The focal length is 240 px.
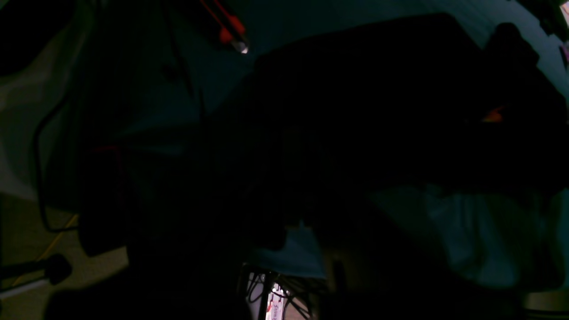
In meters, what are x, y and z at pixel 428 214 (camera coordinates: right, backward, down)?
(0.168, -0.289, 0.063)

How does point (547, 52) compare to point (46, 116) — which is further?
point (547, 52)

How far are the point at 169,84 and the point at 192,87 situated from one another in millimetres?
21

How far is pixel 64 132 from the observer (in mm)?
191

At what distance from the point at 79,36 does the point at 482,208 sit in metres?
0.485

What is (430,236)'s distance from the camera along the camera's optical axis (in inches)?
11.08

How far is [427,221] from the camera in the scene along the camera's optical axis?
11.27 inches

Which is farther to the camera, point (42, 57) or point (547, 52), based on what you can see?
point (547, 52)

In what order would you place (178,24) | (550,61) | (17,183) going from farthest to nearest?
(550,61) → (178,24) → (17,183)

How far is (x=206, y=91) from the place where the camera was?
0.788 feet

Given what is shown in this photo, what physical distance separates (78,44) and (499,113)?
50.9 centimetres

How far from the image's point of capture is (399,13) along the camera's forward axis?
1.149ft

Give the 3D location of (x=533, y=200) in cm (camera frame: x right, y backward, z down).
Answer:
(34.2, -33.2, 5.3)

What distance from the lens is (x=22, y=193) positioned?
175mm

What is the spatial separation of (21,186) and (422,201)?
0.381 meters

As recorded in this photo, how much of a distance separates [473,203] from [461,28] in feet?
0.844

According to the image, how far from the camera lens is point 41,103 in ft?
0.636

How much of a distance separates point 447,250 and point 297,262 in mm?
190

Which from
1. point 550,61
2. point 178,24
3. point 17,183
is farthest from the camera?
point 550,61

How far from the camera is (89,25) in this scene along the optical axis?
221 millimetres

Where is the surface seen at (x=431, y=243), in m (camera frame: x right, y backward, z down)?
(0.165, -0.279, 0.094)

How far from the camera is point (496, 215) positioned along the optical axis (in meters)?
0.314
